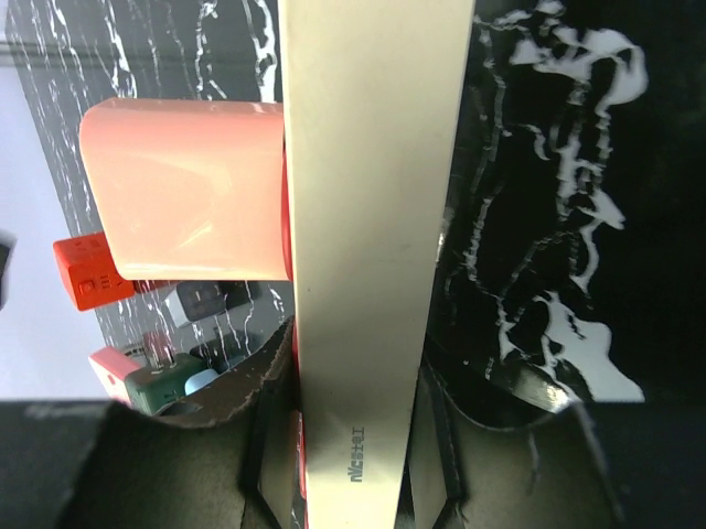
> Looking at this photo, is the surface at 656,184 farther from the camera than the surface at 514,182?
No.
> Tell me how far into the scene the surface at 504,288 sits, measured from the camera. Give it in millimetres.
129
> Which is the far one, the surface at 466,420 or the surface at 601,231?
surface at 601,231
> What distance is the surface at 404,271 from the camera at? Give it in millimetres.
86
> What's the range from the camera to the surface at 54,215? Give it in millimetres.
759
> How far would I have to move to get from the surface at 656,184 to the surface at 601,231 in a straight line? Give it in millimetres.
16
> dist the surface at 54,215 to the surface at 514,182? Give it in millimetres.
868
